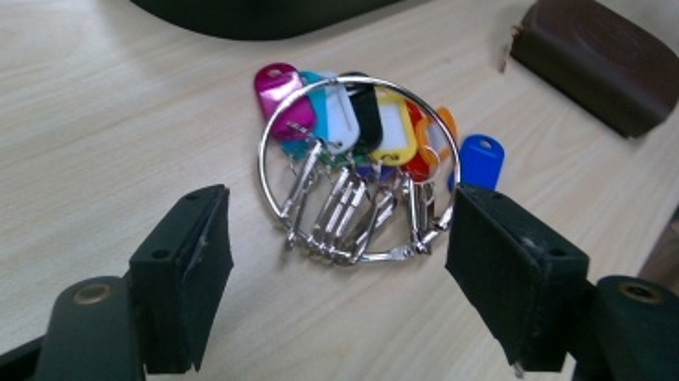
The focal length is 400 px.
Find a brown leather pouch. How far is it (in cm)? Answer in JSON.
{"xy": [600, 56], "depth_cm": 24.0}
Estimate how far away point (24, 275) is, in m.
0.123
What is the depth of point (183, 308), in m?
0.070
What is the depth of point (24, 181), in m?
0.137
